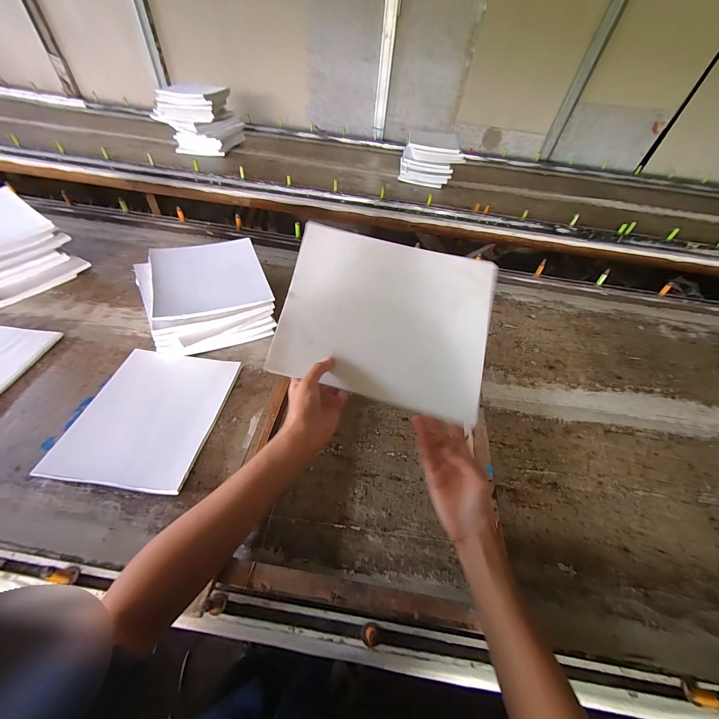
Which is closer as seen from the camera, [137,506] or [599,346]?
[137,506]

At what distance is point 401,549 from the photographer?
1.504ft

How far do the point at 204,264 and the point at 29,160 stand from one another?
4.784 ft

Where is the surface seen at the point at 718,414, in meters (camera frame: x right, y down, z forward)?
(0.801, 0.122, 0.678)

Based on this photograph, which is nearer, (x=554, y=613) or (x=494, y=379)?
(x=554, y=613)

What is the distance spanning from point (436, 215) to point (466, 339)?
0.994m

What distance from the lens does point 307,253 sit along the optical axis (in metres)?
0.404

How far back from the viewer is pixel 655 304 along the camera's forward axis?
3.022 ft

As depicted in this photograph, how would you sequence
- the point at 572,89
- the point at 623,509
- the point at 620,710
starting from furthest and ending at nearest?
the point at 572,89
the point at 623,509
the point at 620,710

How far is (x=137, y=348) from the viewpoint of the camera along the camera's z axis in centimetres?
65.2

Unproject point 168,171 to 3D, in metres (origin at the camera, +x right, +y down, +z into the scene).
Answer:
(-0.754, -0.742, 1.200)

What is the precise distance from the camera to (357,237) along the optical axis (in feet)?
1.357

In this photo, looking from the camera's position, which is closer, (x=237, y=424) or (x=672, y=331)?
(x=237, y=424)

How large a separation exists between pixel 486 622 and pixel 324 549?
0.745 feet

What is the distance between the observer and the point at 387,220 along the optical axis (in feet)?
4.109

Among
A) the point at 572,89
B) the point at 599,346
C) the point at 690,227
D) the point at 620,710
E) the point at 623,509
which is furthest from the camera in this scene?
the point at 572,89

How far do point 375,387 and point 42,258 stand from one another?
0.855 m

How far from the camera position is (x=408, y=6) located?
161.0cm

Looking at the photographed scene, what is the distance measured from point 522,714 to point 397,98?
2.515 m

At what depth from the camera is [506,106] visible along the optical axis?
1.858m

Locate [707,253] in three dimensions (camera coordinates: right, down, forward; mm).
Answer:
(1344, -411, 1174)

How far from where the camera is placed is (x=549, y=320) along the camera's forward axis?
0.843 m

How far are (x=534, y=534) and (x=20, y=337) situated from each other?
1.044 meters
